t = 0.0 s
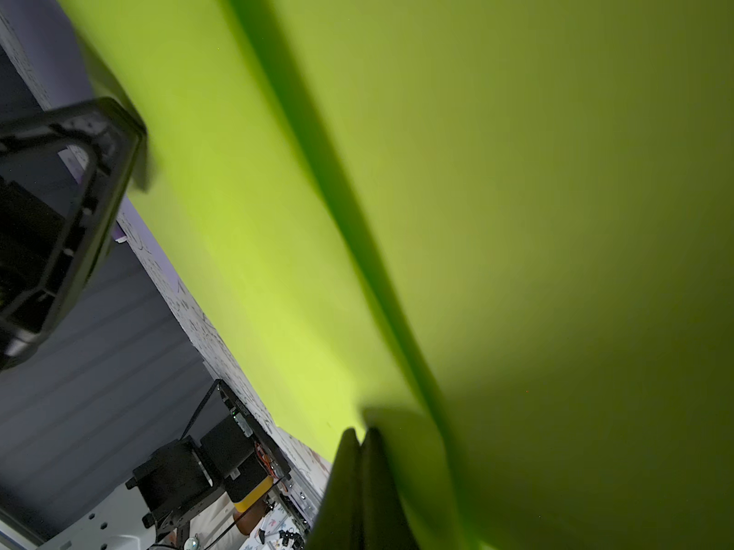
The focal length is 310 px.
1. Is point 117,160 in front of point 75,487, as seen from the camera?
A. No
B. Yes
B
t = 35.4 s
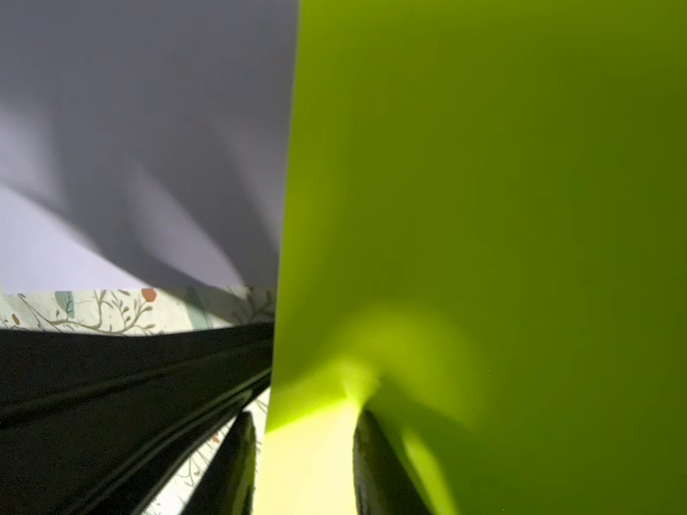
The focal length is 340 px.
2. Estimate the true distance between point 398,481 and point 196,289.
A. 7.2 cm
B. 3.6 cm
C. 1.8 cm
A
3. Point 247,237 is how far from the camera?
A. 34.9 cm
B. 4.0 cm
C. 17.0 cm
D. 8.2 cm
D
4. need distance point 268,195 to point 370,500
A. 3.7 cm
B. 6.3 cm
B
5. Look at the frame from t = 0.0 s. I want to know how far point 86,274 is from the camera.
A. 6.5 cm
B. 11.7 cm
B
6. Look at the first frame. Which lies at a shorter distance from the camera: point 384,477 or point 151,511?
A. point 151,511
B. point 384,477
B
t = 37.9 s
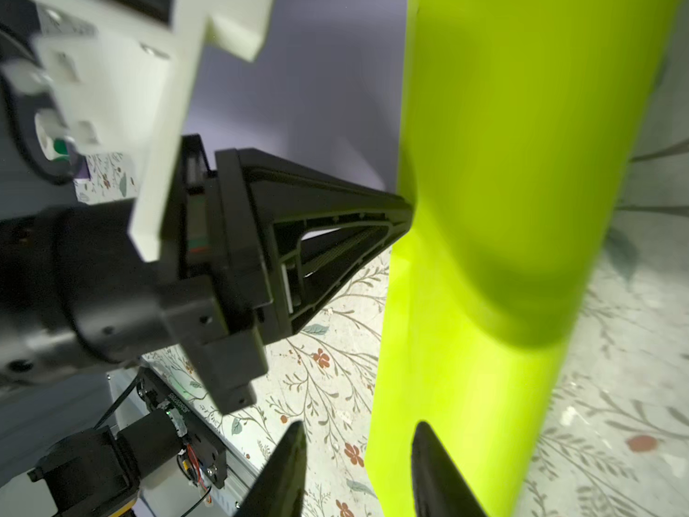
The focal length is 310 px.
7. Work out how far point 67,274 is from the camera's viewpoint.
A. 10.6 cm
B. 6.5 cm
A
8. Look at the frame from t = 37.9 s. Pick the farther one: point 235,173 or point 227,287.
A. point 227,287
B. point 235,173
B
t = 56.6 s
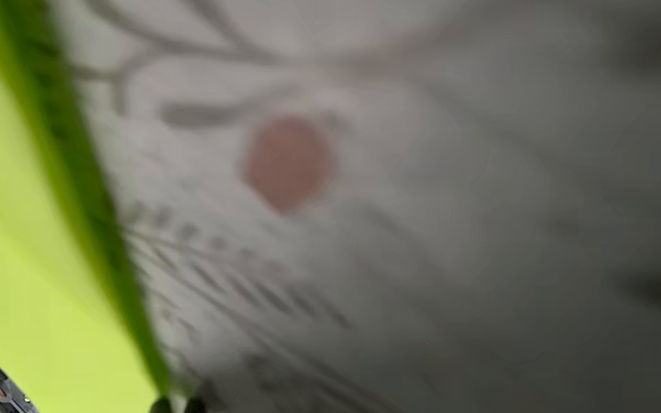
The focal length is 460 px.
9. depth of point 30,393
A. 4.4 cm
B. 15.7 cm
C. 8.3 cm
B
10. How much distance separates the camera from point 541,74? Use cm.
2.8 cm
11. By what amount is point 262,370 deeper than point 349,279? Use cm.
2.3 cm
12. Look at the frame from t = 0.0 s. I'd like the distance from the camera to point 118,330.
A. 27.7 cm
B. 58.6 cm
B
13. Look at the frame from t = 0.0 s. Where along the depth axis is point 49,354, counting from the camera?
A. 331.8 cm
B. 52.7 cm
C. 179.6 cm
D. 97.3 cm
B
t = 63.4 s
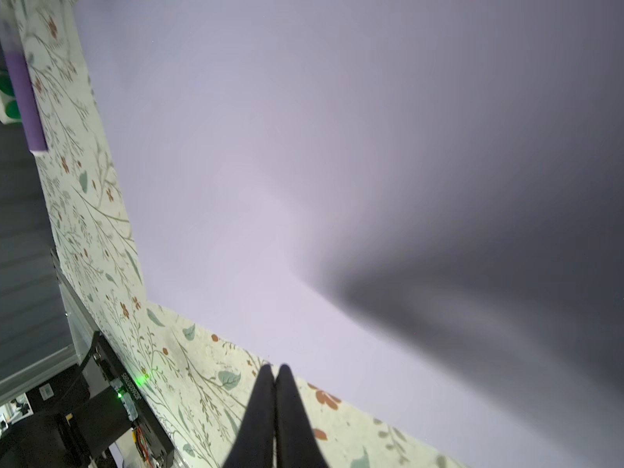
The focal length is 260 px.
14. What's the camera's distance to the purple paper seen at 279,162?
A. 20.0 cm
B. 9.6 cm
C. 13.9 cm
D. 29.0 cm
B
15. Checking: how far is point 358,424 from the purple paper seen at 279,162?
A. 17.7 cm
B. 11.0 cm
B
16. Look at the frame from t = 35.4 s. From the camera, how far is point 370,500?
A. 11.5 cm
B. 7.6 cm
B
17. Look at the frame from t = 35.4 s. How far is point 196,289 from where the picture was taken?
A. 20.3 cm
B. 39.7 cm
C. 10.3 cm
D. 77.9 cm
C
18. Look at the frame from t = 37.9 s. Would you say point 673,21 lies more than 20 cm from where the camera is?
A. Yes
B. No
B
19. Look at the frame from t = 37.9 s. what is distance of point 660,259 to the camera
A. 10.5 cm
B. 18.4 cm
A
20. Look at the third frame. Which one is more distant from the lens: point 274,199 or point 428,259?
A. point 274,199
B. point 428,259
B
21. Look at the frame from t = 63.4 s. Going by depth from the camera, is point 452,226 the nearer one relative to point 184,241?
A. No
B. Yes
B
